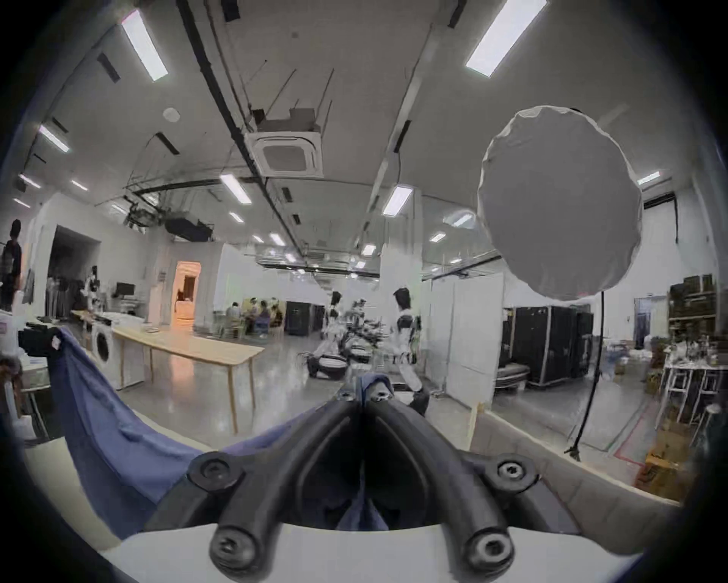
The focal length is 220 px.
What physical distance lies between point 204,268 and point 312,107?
5742 mm

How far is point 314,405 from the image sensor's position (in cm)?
249.3

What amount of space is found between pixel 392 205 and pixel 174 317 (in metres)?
7.737

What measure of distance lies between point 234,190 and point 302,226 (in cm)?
534.4

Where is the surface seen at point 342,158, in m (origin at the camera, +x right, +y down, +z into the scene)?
(-0.579, -3.508, 4.943)

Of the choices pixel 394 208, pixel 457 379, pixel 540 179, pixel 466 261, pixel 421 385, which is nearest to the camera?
pixel 540 179

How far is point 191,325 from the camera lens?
5630 millimetres

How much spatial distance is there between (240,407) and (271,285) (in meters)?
6.626

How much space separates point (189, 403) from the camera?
176.9cm

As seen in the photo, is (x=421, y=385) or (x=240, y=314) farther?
(x=240, y=314)

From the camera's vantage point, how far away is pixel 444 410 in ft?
7.964

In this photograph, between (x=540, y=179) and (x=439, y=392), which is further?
(x=439, y=392)

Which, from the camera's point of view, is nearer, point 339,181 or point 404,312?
point 404,312

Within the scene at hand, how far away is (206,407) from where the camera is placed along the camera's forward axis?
1.849 metres

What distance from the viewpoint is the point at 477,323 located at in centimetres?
251.5

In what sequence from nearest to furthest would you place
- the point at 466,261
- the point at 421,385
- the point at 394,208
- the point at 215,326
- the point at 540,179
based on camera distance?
the point at 540,179, the point at 421,385, the point at 394,208, the point at 215,326, the point at 466,261

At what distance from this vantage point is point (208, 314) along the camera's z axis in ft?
18.581

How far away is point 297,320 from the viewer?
305.76 inches

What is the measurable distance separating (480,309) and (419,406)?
1.405m

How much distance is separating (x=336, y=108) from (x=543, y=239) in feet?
15.082

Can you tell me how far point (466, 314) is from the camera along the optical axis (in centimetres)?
275.4

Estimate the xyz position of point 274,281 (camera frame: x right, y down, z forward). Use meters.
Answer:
(-3.593, -0.412, 8.120)

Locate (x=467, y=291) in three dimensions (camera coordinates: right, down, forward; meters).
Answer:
(1.448, -0.001, 2.804)
